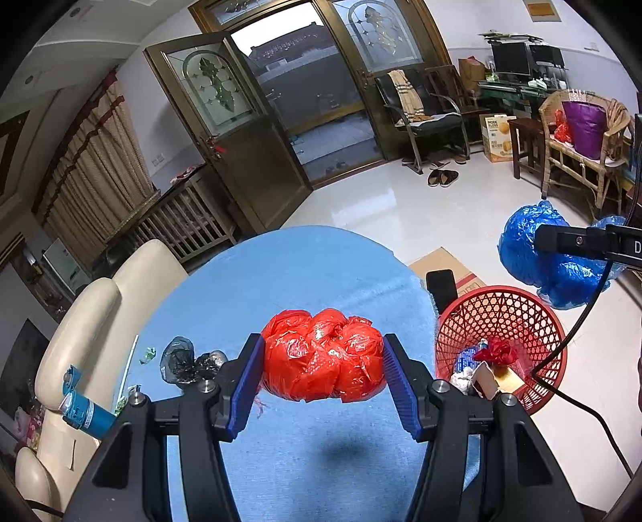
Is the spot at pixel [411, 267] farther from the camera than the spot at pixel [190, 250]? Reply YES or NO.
NO.

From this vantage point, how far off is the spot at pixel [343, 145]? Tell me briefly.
Depth: 8.4 ft.

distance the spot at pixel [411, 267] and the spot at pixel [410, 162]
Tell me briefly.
I get 6.6 ft.

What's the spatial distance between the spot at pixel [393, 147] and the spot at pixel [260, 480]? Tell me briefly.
That's roughly 9.3 ft.

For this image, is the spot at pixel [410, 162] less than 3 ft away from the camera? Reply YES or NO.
NO.

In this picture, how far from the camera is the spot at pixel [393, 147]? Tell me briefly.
Depth: 7.7 ft.

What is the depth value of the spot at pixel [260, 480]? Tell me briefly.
I'd estimate 0.8 ft.

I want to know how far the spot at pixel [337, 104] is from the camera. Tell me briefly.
7.1 ft.

